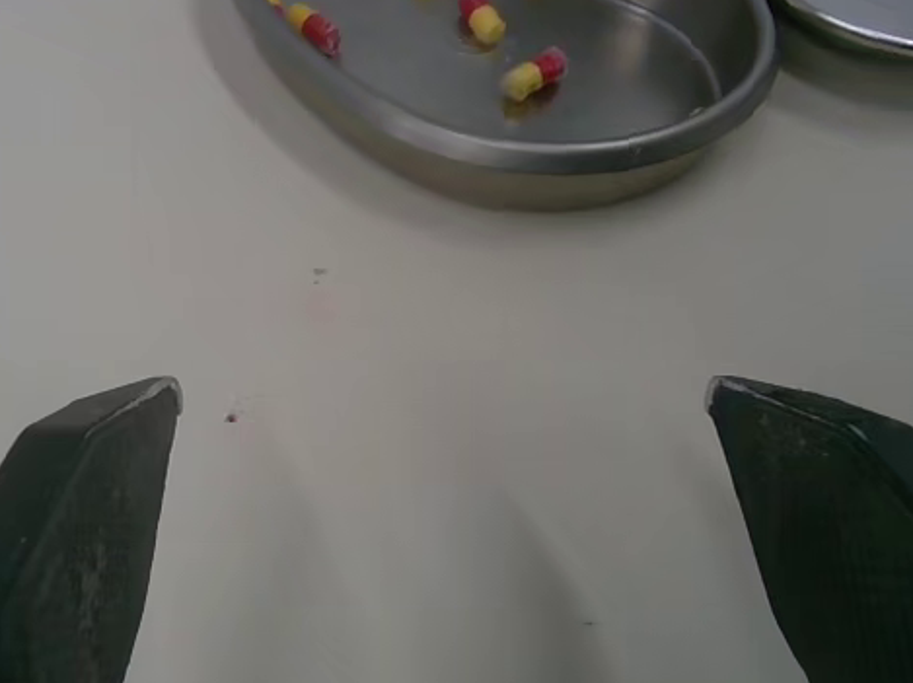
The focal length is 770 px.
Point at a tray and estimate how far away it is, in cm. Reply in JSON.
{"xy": [662, 28], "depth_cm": 21.4}
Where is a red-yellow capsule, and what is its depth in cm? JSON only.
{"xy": [528, 76], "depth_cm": 19.8}
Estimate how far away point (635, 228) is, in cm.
17.8
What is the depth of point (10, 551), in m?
0.06
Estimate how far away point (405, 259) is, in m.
0.17
